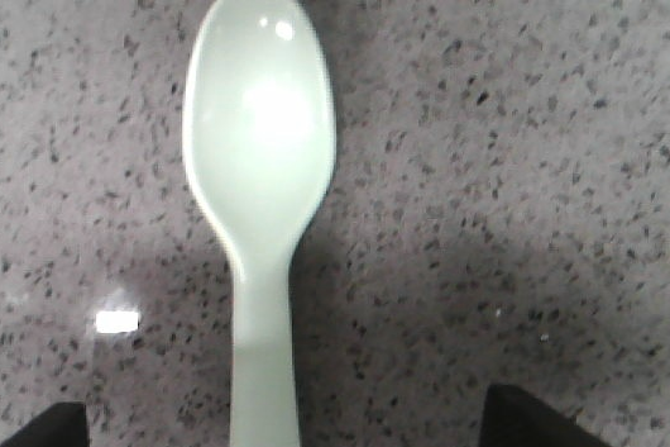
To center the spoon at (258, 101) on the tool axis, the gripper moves 0.4 centimeters to the left and 5.8 centimeters up.
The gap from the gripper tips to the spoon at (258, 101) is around 6.7 centimeters.
